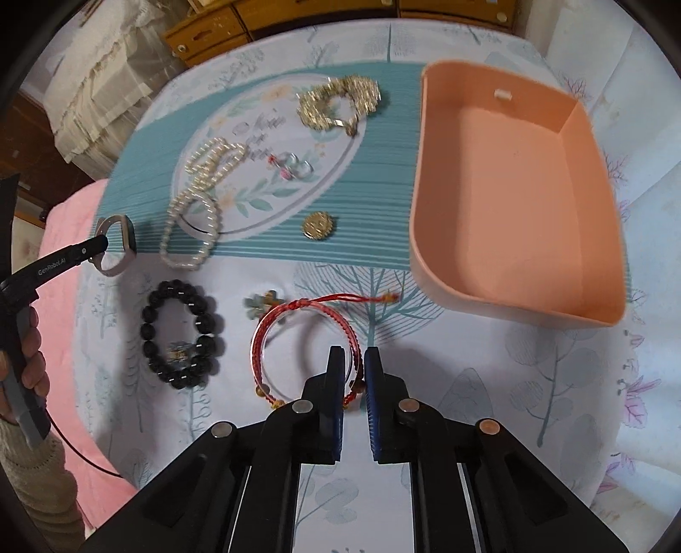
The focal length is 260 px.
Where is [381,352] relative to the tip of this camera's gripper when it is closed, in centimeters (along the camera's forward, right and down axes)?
(1.7, 1.6, -0.2)

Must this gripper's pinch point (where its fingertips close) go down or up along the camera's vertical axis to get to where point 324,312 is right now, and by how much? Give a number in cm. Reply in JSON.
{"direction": "up", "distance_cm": 2.6}

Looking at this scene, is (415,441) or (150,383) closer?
(415,441)

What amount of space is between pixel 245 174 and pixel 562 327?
0.258 meters

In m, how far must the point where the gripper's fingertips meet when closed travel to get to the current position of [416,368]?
0.038

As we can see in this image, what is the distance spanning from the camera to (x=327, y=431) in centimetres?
6.7

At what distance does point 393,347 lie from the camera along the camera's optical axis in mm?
146

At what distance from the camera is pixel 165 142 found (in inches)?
9.41

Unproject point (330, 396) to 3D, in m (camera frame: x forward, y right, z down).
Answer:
(0.081, -0.007, 0.034)

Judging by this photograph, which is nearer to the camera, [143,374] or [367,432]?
[367,432]

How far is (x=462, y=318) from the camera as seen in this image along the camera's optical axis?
14.0 centimetres

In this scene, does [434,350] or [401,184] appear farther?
[401,184]

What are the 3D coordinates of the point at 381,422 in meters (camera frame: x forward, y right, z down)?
(0.070, 0.009, 0.038)

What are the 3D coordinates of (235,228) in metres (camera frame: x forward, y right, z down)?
(0.181, -0.089, -0.049)

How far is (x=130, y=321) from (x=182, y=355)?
4.10 inches

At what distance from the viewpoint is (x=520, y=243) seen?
0.140 meters

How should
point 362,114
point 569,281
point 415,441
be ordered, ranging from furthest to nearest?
point 362,114 → point 569,281 → point 415,441

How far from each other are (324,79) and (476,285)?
0.244 m

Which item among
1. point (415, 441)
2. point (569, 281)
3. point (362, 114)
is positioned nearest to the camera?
point (415, 441)

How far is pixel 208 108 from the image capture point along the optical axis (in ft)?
0.758

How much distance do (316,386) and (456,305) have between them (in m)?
0.077

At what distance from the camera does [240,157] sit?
0.643 ft

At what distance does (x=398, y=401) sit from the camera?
0.080m

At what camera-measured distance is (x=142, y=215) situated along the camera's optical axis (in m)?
0.217

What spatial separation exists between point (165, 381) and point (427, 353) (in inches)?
7.74

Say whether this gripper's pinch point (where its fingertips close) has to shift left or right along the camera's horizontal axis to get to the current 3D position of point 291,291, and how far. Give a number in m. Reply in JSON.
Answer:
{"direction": "left", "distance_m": 0.039}

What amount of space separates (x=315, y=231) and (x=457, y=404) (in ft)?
0.449
